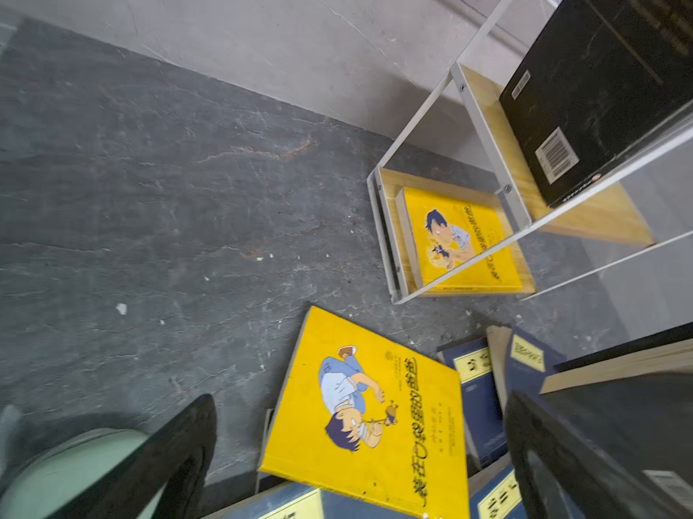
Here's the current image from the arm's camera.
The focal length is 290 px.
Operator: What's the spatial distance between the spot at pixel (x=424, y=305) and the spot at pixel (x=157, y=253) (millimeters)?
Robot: Approximately 335 mm.
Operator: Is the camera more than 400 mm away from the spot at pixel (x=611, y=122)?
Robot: no
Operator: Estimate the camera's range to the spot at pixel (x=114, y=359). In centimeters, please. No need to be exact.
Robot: About 26 cm from the camera.
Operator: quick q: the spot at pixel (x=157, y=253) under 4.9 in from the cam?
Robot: no
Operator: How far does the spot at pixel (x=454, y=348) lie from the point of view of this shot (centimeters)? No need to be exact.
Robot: Somewhere near 40 cm.
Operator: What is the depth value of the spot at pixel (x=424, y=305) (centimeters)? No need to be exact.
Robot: 42 cm or so.
